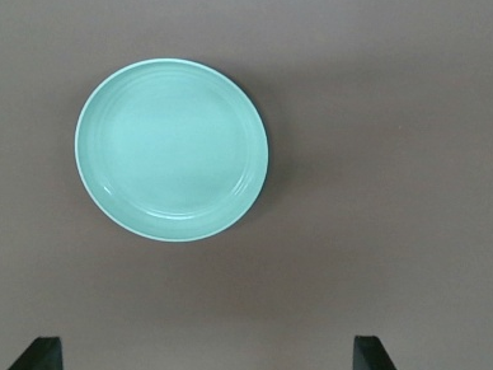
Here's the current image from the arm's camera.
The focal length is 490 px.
Align with the green plate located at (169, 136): left or right?
left

Please estimate how far the green plate lies ahead of the gripper tips along its pointing axis.
36.1 cm

Along the gripper frame's vertical axis, how far is the green plate from where the gripper points?
5.6 cm up

